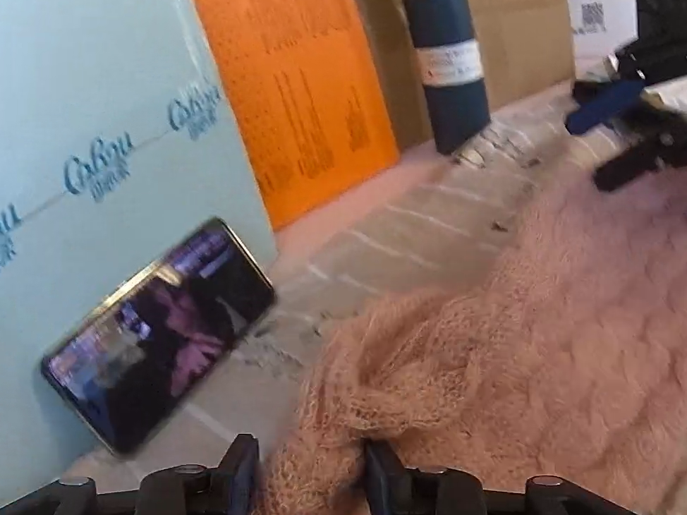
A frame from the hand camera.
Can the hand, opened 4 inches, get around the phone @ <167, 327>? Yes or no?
Yes
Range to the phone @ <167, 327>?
Somewhere near 31.2 centimeters.
